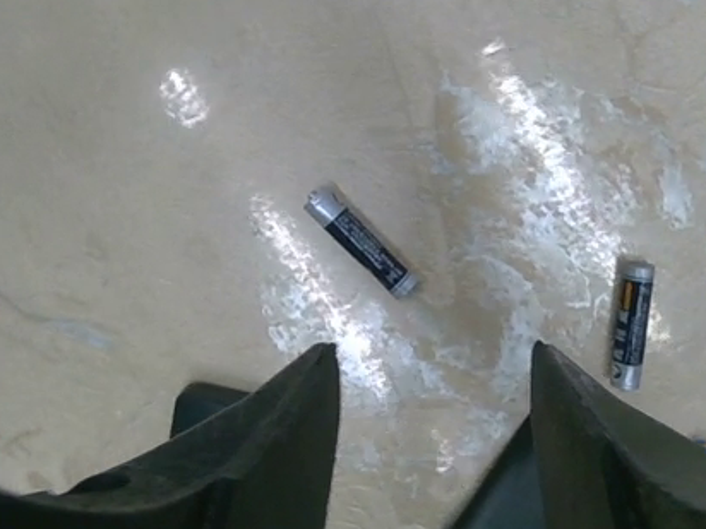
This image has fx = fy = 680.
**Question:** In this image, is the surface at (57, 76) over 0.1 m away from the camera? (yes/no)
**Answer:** yes

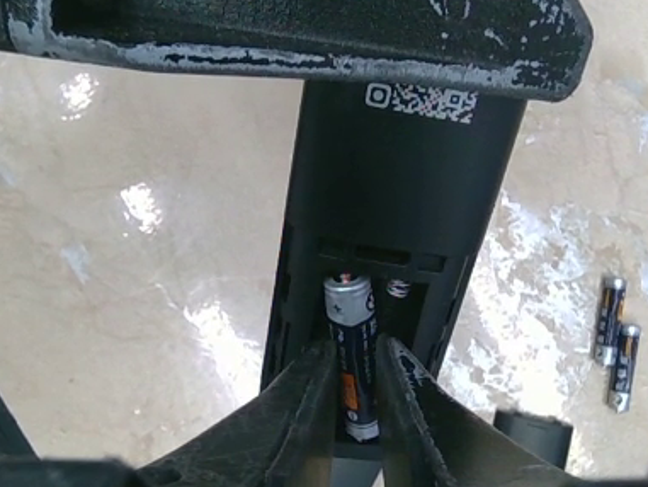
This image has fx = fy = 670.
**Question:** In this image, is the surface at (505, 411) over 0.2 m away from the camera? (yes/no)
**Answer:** yes

